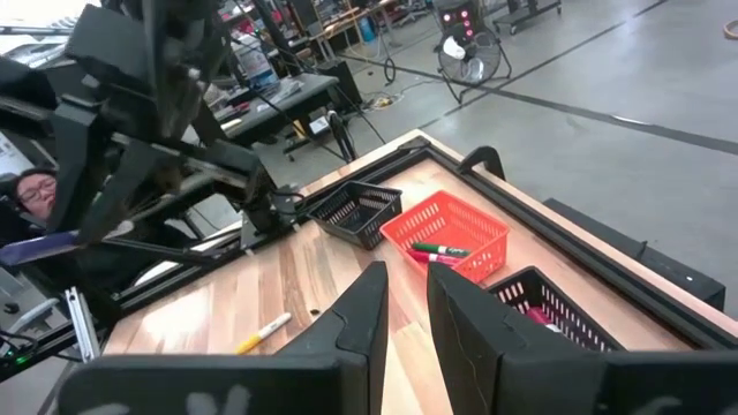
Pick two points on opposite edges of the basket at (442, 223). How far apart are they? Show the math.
Real span ≈ 15.8 cm
Edge pixels: (400, 215), (499, 268)
Span in pixels = √((499 − 400)² + (268 − 215)²) = 112 px
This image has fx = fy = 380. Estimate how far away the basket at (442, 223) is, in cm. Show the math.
Distance = focal length × real span ÷ span in pixels = 380 × 15.8 ÷ 112 = 53.6 cm
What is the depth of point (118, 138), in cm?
25.2
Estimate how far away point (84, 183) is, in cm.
24.7
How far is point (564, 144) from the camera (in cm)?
219.1
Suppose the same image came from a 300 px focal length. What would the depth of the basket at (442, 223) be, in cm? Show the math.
Distance = focal length × real span ÷ span in pixels = 300 × 15.8 ÷ 112 = 42.3 cm
